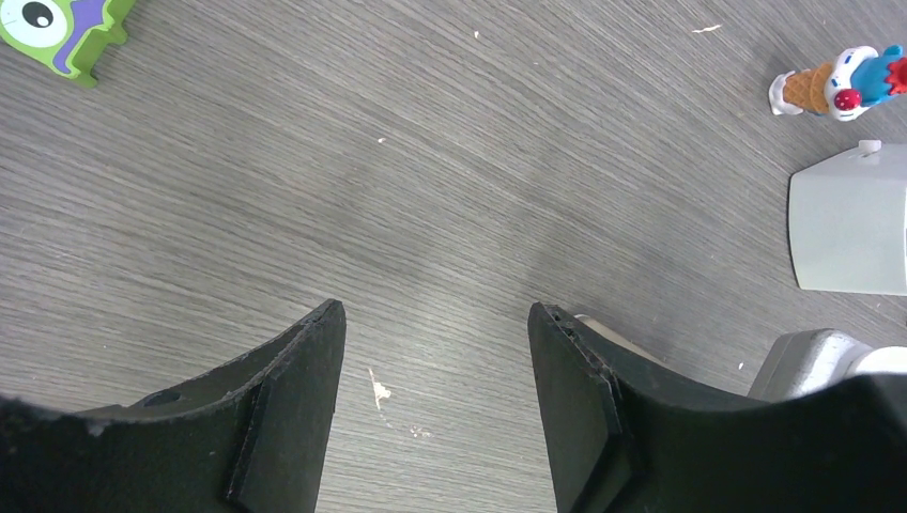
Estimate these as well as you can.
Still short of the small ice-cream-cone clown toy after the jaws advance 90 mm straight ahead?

yep

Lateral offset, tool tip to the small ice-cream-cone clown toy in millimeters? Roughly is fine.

235 to the right

